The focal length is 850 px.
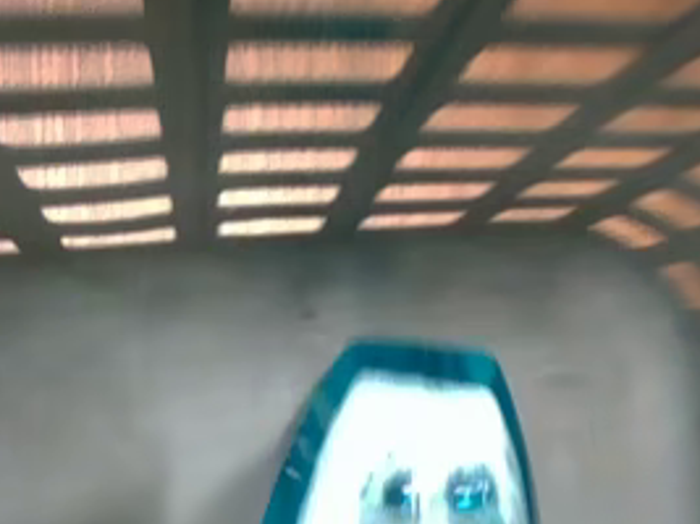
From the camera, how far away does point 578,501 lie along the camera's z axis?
0.799ft

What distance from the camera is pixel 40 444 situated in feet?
0.73

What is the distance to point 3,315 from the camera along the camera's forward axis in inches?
8.80

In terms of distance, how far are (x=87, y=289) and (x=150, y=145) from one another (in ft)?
0.28

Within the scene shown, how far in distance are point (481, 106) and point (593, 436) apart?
136mm

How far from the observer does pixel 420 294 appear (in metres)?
0.24

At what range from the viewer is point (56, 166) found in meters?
0.16

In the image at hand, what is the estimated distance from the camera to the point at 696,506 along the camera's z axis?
0.24 m

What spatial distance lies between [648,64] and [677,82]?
0.038 feet

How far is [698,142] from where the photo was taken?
175 millimetres

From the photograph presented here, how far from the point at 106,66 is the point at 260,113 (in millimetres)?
29

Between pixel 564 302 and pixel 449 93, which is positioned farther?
pixel 564 302

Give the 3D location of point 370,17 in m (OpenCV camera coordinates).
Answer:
(0.003, -0.031, 0.113)

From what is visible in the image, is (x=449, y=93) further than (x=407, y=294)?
No

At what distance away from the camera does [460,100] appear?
5.69 inches

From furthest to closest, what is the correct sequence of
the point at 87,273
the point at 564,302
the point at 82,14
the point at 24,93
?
the point at 564,302
the point at 87,273
the point at 24,93
the point at 82,14

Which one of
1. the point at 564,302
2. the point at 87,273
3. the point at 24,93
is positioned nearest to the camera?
the point at 24,93

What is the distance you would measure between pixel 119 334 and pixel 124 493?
0.138 ft

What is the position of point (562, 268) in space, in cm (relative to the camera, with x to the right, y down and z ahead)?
(6.3, 0.2, 24.7)

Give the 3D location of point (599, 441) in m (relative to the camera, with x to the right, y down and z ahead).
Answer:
(0.075, 0.054, 0.246)

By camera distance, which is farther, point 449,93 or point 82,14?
point 449,93

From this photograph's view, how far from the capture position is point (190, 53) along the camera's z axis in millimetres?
119
